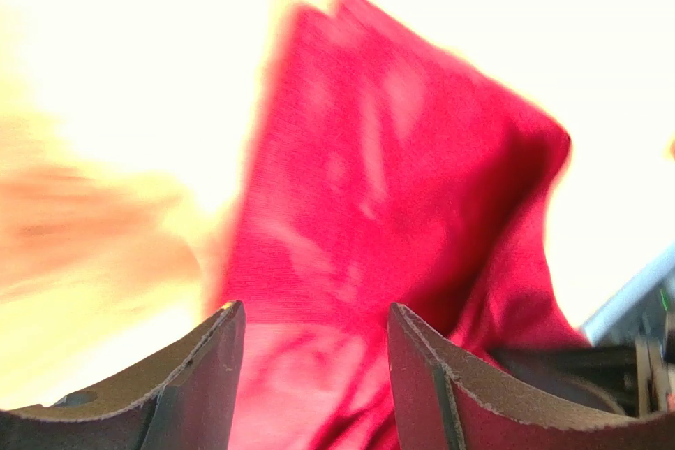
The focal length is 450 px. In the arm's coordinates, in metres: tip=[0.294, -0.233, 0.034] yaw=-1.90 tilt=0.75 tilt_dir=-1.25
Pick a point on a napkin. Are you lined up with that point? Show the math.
Napkin: pixel (389, 189)
Where the gripper would land if it went straight down: (271, 280)
Offset right in the picture ≈ 0.058 m
Offset up in the picture ≈ 0.026 m
Picture right, in the arm's axes = (cos(yaw), sin(yaw)) = (cos(-1.90), sin(-1.90)) = (-0.323, -0.946)
Picture up, in the arm's axes = (-sin(yaw), cos(yaw)) = (0.946, -0.323)
Move = offset right × picture right + offset up × picture up = 0.058 × (-0.323, -0.946) + 0.026 × (0.946, -0.323) = (0.006, -0.063) m
Goal = tip + move = (0.294, -0.233) + (0.006, -0.063) = (0.300, -0.296) m
Distance to move = √(0.006² + (-0.063)²) = 0.063 m
Lined up (within 0.02 m)? 0.063 ≥ 0.02, so no
